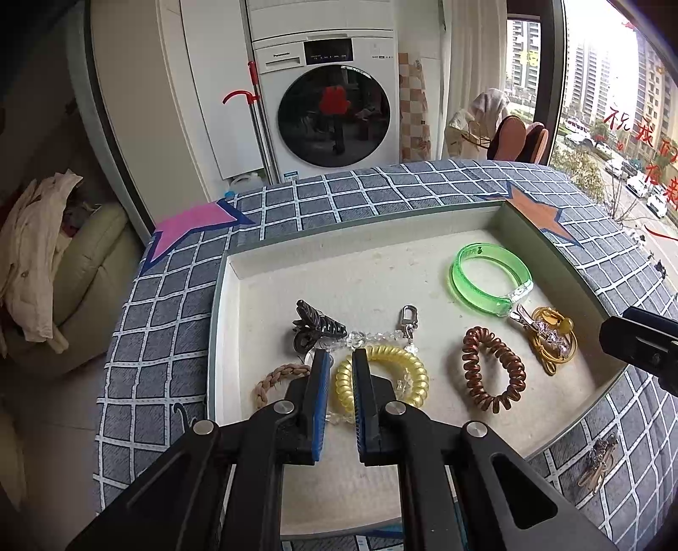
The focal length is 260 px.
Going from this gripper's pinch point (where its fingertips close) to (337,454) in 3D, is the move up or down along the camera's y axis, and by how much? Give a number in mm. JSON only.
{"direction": "down", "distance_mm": 60}

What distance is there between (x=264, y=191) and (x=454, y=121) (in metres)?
0.820

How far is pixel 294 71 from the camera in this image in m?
0.758

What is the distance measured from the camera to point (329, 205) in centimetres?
30.3

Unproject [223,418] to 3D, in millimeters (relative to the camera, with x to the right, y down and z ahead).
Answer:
(-69, 75, 128)

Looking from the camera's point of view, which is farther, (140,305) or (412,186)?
(412,186)

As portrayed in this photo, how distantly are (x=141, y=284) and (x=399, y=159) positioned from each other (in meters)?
1.307

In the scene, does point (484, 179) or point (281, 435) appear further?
point (484, 179)

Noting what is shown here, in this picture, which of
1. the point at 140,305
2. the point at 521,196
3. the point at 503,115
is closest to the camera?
the point at 140,305

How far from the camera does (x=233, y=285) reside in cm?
21.2

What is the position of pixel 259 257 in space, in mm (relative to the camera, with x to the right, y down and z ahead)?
(-72, -28, 220)

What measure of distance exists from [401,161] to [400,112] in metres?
0.278

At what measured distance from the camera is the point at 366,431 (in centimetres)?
7.3

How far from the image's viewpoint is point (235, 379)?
16.5cm

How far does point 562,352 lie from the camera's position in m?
0.144

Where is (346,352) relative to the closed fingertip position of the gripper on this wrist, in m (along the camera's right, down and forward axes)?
(0.003, 0.007, 0.041)

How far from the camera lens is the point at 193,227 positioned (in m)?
0.311

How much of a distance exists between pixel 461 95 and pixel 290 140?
2.561 feet

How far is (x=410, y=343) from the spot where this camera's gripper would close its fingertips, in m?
0.063

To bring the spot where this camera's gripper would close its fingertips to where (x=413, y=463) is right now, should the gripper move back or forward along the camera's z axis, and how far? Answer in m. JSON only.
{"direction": "back", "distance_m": 0.076}

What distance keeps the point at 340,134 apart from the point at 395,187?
885 mm

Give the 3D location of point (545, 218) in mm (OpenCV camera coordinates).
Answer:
(275, -96, 265)

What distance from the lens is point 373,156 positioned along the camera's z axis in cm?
112.4

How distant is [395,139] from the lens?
1.084 m

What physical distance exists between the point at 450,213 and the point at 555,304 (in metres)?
0.135

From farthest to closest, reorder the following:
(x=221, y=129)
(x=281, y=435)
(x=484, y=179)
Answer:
(x=221, y=129), (x=484, y=179), (x=281, y=435)
